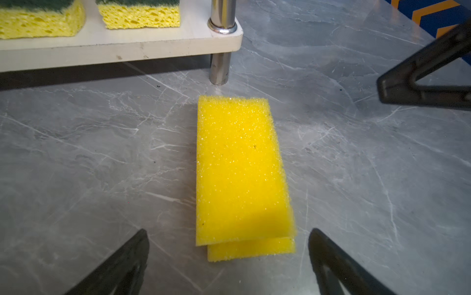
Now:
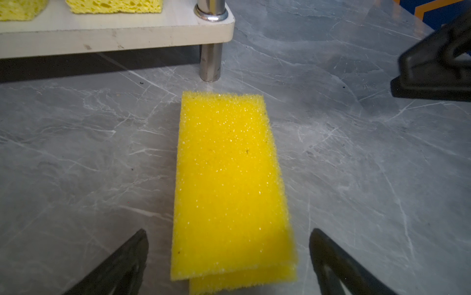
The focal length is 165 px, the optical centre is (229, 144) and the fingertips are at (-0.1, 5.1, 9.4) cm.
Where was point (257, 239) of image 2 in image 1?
[264, 216]
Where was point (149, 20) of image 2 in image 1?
[170, 34]
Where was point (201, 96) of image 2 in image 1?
[215, 100]
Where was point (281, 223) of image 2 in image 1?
[283, 204]
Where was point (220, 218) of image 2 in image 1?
[234, 199]
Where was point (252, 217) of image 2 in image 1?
[259, 199]
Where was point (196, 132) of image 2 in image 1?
[212, 130]
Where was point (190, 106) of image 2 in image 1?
[206, 108]
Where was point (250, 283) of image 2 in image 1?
[257, 254]
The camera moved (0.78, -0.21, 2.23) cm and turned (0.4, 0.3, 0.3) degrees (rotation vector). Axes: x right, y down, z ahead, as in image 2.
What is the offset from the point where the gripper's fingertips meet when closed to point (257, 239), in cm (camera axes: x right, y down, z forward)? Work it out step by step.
Same point in image 1: (264, 216)
Lens distortion: small
With the camera's turn undone = (264, 216) rotated by (-0.4, -0.3, -0.3) degrees = (264, 217)
Shift in y = 217 - 239 = -22 px
Pixels from centre = 217 - 144 = 73 px
Depth = (focal length · move down - pixels from centre · move ahead) / shift = (165 · (-0.21) - 73 · 2.23) / (-22) = (-34.65 - 162.79) / (-22) = -197.44 / (-22) = 9.0 cm
Right of the camera ≈ 1.5 cm
Down from the camera ≈ 4.8 cm
Offset = (right, down, depth) - fingertips = (1.5, 4.8, 9.0) - (-0.1, 5.1, 9.4) = (1.6, -0.3, -0.4) cm
Between the fingers? yes
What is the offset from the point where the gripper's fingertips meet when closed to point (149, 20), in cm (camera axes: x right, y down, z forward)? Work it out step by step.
Same point in image 1: (170, 34)
Lens distortion: small
With the camera's turn undone = (170, 34) rotated by (-0.4, -0.3, -0.3) degrees = (169, 36)
Shift in x = 169 - 149 = 20 px
Pixels from centre = 169 - 229 = -60 px
Depth = (focal length · move right - pixels from centre · move ahead) / shift = (165 · 0.78 - (-60) · 2.23) / 20 = (128.7 - (-133.8)) / 20 = 262.5 / 20 = 13.1 cm
Right of the camera ≈ -6.4 cm
Down from the camera ≈ -9.2 cm
Offset = (right, down, depth) - fingertips = (-6.4, -9.2, 13.1) - (-0.1, 5.1, 9.4) = (-6.3, -14.3, 3.7) cm
Between the fingers? no
